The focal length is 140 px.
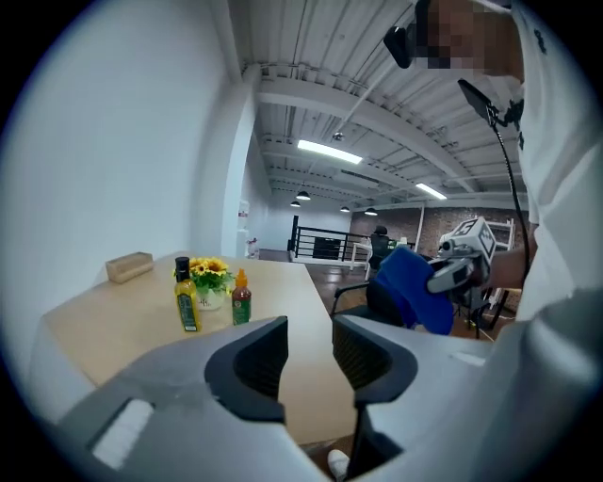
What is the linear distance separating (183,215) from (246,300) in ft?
3.306

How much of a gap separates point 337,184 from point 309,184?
40.17 inches

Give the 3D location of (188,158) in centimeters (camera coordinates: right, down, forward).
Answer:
(-87.5, -64.0, 80.9)

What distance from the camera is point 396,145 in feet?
7.256

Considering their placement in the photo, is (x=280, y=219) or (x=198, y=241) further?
(x=280, y=219)

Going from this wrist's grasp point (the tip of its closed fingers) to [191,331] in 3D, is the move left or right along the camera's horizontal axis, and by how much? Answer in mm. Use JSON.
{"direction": "left", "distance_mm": 311}

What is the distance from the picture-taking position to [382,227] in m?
2.695

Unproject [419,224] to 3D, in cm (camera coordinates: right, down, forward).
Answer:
(387.4, -61.2, 399.6)

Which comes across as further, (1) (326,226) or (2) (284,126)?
(1) (326,226)

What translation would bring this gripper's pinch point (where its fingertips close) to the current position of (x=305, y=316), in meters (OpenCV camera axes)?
(-0.003, 0.208, 0.357)

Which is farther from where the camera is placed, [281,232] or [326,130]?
[281,232]

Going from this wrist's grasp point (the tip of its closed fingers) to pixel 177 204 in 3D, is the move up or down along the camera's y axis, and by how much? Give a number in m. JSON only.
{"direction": "up", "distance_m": 0.326}

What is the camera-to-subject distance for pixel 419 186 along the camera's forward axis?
2584mm

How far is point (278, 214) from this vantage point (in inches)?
198.79

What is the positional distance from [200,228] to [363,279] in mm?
3182

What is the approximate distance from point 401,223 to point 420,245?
1.083 m

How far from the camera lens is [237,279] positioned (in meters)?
0.355

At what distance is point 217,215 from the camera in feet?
3.834

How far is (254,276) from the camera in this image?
0.735 m

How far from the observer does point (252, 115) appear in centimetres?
135.0

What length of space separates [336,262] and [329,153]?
2739 millimetres

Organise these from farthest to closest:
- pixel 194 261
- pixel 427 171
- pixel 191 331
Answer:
pixel 427 171, pixel 194 261, pixel 191 331

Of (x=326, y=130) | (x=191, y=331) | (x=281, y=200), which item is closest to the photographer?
(x=191, y=331)

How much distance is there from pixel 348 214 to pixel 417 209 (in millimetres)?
2523

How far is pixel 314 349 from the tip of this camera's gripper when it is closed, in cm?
31.8

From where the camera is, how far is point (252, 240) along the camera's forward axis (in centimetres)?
320.0

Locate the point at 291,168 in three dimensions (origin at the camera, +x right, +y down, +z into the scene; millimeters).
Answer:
(-447, -2599, 4659)
